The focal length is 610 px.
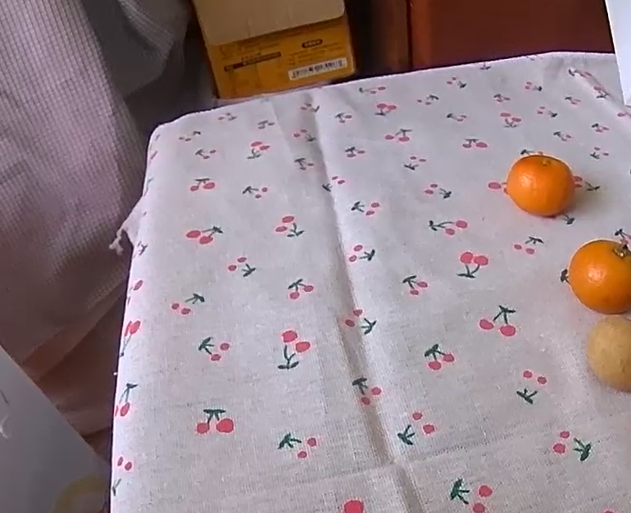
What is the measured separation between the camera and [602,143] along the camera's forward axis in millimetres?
334

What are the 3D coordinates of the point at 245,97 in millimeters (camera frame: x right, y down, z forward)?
(-68, -151, 563)

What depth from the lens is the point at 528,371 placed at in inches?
8.39

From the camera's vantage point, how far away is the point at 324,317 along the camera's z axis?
0.24m

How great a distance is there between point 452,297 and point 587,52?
0.28m

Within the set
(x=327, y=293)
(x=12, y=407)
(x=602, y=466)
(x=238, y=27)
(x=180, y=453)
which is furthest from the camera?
(x=238, y=27)

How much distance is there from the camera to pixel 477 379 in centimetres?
21.3

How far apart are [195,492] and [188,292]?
0.327ft

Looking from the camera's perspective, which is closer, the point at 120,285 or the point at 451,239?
the point at 451,239

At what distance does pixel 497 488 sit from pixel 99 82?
0.40 meters

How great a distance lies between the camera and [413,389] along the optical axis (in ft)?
0.70

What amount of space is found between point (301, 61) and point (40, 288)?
0.31 m

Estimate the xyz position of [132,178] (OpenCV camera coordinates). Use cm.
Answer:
(-15.1, -6.8, 48.9)

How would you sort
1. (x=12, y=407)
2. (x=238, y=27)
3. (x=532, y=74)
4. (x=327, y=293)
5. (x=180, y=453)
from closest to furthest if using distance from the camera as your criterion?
(x=180, y=453), (x=327, y=293), (x=12, y=407), (x=532, y=74), (x=238, y=27)

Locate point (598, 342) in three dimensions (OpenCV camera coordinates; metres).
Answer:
(0.099, 0.028, 0.197)

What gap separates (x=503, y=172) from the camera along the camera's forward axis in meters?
0.31

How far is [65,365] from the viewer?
21.39 inches

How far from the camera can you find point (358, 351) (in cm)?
23.1

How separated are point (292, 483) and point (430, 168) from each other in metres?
0.19

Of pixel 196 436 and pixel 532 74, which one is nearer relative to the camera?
pixel 196 436

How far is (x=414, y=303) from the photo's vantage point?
0.24 meters

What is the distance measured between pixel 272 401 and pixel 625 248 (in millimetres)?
149

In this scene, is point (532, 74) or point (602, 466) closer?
point (602, 466)
